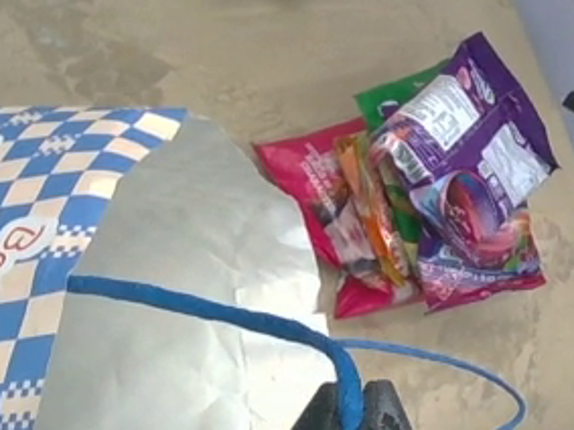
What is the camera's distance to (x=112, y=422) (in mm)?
459

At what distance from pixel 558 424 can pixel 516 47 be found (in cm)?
44.2

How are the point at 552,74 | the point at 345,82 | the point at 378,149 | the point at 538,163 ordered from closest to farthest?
the point at 378,149, the point at 538,163, the point at 345,82, the point at 552,74

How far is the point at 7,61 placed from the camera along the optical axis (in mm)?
582

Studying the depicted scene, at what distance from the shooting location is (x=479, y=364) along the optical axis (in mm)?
712

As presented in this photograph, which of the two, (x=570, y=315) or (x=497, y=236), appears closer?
(x=497, y=236)

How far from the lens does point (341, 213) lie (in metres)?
0.631

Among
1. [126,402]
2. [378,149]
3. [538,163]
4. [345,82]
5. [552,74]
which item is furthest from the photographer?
[552,74]

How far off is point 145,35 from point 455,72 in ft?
0.805

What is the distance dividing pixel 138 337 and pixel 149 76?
0.798 feet

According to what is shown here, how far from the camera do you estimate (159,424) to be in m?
0.459

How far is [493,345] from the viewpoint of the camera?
0.731m

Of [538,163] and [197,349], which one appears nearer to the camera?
[197,349]

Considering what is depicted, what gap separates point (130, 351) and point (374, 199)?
239 millimetres

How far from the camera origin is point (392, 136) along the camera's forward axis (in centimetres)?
57.1

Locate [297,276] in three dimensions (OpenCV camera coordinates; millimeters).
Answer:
(7, 36, 454)

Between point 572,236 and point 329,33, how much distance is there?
35.1 cm

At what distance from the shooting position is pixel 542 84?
0.923 metres

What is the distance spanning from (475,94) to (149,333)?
32.0 centimetres

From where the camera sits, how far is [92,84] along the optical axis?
0.611 metres

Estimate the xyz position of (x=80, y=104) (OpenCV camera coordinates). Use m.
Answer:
(-0.147, -0.079, 0.601)

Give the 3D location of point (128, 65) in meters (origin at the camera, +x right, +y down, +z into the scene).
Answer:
(-0.118, -0.113, 0.631)
